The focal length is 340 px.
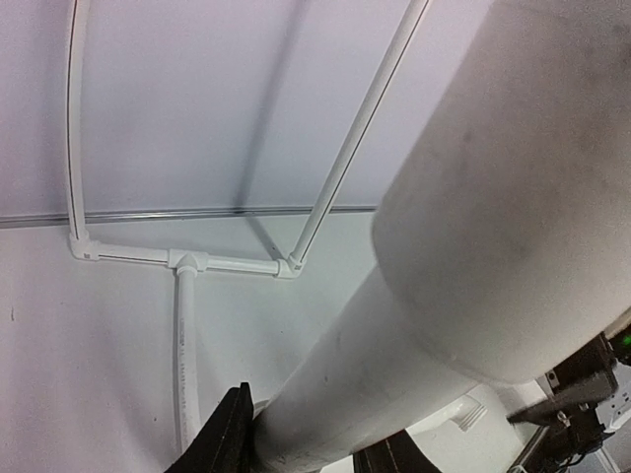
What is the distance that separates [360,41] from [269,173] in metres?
0.333

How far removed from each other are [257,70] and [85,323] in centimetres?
49.1

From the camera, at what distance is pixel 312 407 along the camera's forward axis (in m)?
0.063

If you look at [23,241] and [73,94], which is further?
[23,241]

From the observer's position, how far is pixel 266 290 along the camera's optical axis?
1.884ft

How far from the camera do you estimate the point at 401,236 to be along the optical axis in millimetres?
48

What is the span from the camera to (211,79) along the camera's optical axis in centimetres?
51.1

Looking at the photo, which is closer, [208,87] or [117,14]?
[117,14]

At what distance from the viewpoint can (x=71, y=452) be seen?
0.866ft

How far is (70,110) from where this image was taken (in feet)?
1.012

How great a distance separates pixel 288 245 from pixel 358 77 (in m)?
0.376

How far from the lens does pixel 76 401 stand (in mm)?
312

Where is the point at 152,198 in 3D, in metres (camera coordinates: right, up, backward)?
(-0.304, 0.063, -0.611)

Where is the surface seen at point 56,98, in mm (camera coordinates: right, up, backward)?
(-390, 206, -394)

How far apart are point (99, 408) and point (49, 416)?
6.8 cm

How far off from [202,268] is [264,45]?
393mm

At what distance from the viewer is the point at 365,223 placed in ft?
2.834

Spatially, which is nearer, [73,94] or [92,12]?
[73,94]

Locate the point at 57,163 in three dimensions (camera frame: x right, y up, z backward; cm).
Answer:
(-43.1, 11.6, -46.2)

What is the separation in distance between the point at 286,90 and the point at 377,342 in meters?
0.605

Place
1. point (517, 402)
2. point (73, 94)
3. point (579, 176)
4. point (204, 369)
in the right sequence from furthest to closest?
point (517, 402) > point (204, 369) > point (73, 94) > point (579, 176)

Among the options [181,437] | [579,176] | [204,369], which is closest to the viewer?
[579,176]

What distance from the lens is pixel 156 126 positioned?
0.519 metres
